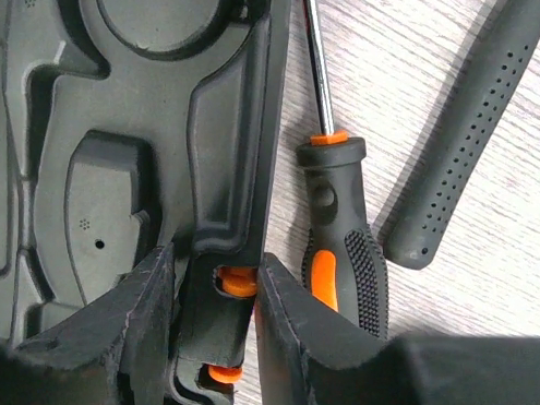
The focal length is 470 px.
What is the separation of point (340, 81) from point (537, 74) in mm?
78

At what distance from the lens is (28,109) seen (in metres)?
0.14

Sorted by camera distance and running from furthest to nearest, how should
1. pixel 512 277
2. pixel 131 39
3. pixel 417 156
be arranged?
1. pixel 512 277
2. pixel 417 156
3. pixel 131 39

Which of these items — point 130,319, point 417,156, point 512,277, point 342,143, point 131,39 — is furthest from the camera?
point 512,277

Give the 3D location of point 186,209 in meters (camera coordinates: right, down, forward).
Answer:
(-0.027, 0.002, 0.147)

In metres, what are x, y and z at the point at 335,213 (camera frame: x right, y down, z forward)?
(0.023, 0.004, 0.173)

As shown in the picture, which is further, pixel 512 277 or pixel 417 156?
pixel 512 277

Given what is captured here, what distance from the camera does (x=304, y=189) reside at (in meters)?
0.19

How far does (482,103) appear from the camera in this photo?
0.18 m

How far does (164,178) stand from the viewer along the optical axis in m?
0.15

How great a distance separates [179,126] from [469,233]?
0.13 meters

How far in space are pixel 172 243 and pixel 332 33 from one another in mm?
98

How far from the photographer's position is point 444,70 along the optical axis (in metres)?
0.19

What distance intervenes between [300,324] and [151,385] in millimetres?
32

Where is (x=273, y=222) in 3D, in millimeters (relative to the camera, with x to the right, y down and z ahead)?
(1, 8, 193)

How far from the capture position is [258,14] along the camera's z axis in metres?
0.13

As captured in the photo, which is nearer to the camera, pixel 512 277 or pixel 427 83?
pixel 427 83

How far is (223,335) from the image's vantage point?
0.440 feet

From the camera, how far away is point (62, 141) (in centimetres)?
14.9

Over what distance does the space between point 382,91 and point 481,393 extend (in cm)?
16.5

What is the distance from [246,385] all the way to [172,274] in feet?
0.34

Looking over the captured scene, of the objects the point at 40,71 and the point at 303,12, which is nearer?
the point at 40,71

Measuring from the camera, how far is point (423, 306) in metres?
0.21
